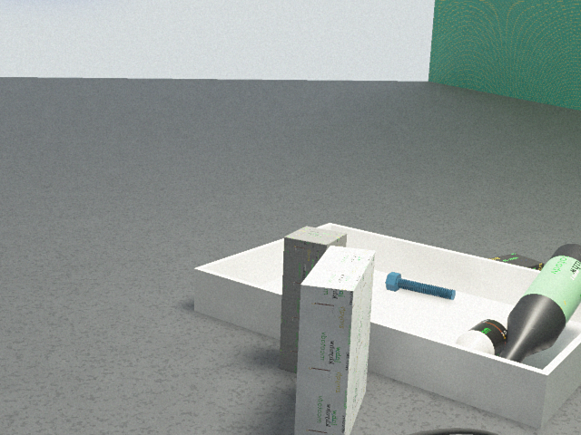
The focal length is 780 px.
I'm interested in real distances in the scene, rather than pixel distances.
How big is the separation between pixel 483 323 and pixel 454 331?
0.119 metres

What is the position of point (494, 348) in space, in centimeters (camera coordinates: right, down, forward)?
(29.3, 18.8, 111.8)

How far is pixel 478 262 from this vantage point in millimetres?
1418

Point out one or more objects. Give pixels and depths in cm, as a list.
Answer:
- bottle (549, 302): 113.1 cm
- bolt (406, 285): 142.7 cm
- box (333, 342): 88.5 cm

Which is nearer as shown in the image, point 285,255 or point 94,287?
point 285,255

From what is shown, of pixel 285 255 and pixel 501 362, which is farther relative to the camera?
pixel 285 255

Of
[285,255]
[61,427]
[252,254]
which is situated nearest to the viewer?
[61,427]

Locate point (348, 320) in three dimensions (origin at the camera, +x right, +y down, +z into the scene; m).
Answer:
(0.064, 0.115, 0.874)

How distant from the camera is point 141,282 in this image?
1451 millimetres

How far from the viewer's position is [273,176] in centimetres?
240.9

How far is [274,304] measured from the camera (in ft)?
3.981

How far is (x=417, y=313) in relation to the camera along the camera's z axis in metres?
1.342

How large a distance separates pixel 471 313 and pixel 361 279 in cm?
50.0

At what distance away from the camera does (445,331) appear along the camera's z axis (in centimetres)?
126.9

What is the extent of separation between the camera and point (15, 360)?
3.680 feet

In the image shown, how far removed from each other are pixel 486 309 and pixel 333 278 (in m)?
0.563

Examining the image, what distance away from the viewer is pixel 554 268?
1195mm

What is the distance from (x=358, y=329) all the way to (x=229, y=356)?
0.292 meters
